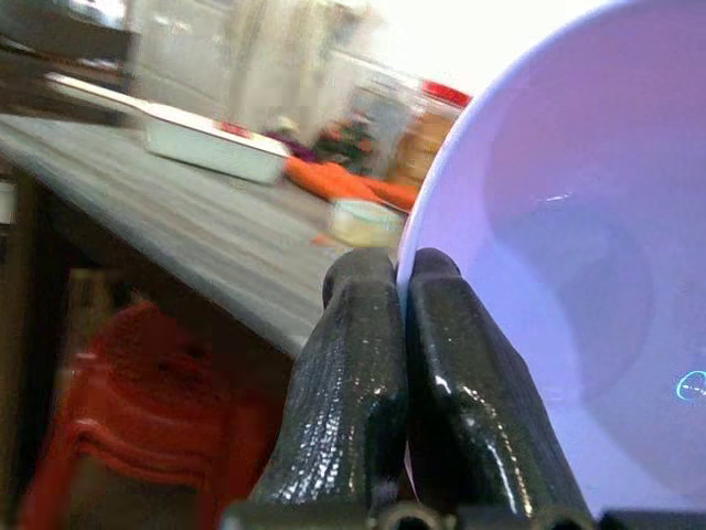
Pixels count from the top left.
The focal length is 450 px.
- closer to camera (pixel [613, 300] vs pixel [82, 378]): pixel [613, 300]
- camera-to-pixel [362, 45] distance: 1.001 m
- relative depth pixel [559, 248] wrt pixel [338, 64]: -0.908 m
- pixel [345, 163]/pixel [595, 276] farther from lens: pixel [345, 163]
